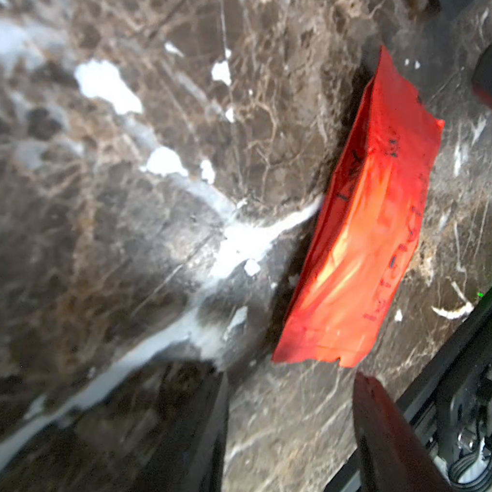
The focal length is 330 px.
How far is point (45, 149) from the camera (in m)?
0.065
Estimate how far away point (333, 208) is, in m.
0.106
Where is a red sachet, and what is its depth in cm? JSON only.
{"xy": [367, 236], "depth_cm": 10.5}
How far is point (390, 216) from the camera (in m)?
0.109
